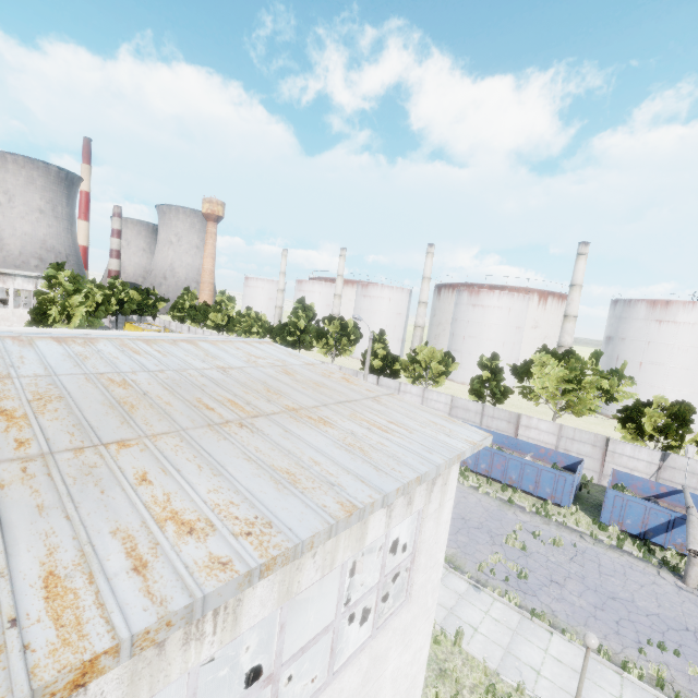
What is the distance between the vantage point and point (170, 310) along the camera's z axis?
7456cm

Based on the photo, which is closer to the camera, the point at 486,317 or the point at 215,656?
the point at 215,656

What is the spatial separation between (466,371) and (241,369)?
195ft

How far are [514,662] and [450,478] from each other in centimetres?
882

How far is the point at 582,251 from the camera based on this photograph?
53.1m

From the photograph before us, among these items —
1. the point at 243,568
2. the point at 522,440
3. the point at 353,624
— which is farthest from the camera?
the point at 522,440

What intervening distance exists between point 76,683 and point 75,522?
4.49 ft

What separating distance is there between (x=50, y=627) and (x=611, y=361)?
63.3 meters

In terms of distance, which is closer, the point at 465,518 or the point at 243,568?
the point at 243,568

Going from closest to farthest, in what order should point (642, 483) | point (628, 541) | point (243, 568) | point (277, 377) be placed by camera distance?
point (243, 568) → point (277, 377) → point (628, 541) → point (642, 483)

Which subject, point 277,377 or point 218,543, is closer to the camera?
point 218,543

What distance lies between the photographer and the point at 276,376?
28.7 ft

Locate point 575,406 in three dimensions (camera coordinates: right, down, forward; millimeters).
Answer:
(19402, 4909, 29922)

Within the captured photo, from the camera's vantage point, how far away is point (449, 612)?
1284cm

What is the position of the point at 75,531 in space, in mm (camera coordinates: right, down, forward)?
(-2379, 1591, 3039)

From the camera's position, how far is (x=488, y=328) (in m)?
60.9

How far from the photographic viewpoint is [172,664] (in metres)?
3.07

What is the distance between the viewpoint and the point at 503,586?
14508 millimetres

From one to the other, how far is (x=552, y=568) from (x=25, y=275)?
6276cm

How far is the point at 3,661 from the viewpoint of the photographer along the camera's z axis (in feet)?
6.73

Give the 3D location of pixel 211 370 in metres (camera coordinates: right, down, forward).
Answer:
(-3.24, 0.50, 8.19)

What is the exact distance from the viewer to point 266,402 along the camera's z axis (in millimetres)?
6895

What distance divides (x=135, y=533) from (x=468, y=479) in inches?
937
